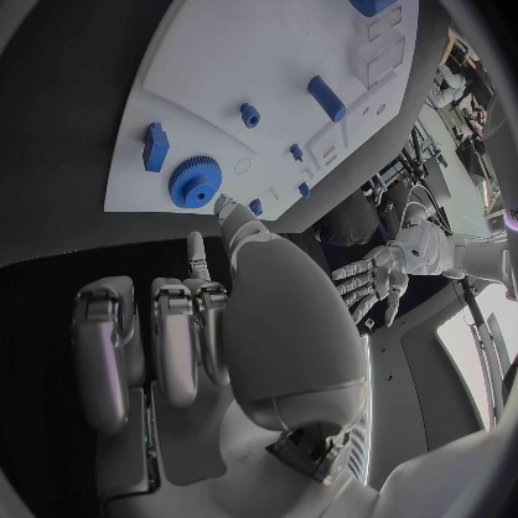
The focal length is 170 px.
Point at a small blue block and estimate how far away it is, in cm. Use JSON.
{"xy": [155, 148], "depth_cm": 9.3}
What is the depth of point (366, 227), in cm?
113.8
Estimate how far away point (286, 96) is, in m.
0.113
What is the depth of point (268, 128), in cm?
14.1
